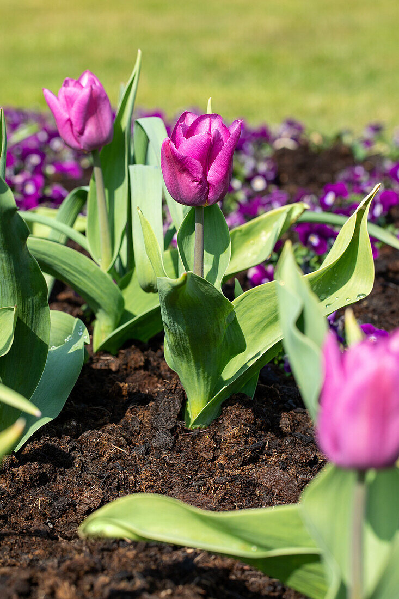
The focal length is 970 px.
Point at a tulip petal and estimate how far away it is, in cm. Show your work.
Position in the image: (222, 166)
Edges: (212, 203), (237, 120)
Apparent size = sqrt((237 - 212)**2 + (203 - 120)**2) = 87 px
Actual size ~ 5.4 cm
Depth = focal length * actual size / apparent size = 970 * 5.4 / 87 = 60.2 cm
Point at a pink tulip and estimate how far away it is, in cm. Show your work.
Position in the image: (198, 159)
Edges: (186, 205), (210, 114)
Apparent size = sqrt((210 - 186)**2 + (205 - 114)**2) = 94 px
Actual size ~ 5.8 cm
Depth = focal length * actual size / apparent size = 970 * 5.8 / 94 = 59.9 cm
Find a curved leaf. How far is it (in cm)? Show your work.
Position in the image: (323, 282)
Edges: (192, 423), (377, 189)
Apparent size = sqrt((377 - 192)**2 + (423 - 189)**2) = 298 px
Actual size ~ 19.1 cm
Depth = focal length * actual size / apparent size = 970 * 19.1 / 298 = 62.2 cm
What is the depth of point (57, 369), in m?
0.659
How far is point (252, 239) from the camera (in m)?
0.773
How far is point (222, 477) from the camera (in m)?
0.645
